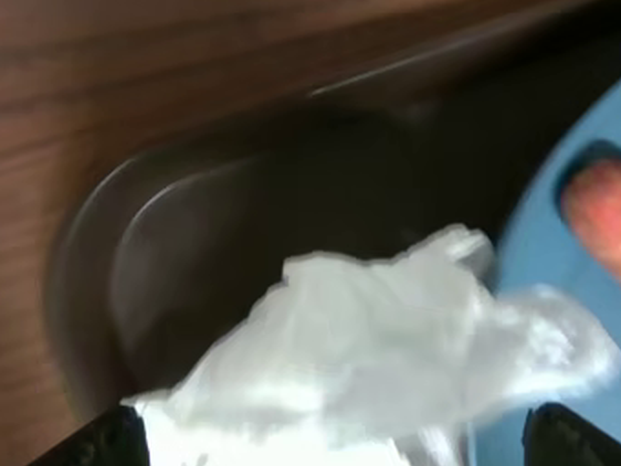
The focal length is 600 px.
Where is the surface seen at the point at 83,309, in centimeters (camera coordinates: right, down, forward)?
(-6.7, 2.3, 17.7)

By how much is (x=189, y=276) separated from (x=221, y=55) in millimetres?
68

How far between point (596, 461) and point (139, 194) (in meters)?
0.14

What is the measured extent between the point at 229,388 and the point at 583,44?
0.15m

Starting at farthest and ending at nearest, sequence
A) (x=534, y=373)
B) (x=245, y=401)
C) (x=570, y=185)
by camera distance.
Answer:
(x=570, y=185), (x=245, y=401), (x=534, y=373)

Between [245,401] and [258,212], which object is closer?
[245,401]

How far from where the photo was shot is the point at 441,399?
12.2 centimetres

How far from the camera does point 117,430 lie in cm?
8.5

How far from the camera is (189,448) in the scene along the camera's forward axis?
0.15 metres

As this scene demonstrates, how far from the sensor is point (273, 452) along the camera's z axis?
0.14m

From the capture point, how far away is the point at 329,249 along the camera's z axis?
18.5 centimetres

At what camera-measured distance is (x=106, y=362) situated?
0.18m

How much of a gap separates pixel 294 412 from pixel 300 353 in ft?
0.04

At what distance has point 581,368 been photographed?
118mm

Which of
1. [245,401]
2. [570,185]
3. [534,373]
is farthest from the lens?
[570,185]

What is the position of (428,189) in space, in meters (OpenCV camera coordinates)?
(0.037, -0.014, 0.185)

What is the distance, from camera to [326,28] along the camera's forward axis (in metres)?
0.18

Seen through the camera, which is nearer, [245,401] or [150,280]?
[245,401]

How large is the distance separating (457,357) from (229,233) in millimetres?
85

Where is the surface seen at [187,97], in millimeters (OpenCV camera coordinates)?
(-37, -41, 181)

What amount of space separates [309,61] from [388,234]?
0.193 feet

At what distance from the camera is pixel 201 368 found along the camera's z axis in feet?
0.48
